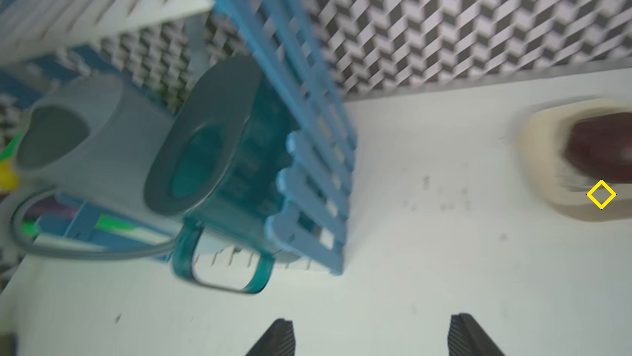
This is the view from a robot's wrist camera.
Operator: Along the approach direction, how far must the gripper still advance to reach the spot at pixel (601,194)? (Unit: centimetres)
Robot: 19.7
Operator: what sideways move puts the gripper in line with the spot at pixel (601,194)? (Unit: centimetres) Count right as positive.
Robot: 29.7
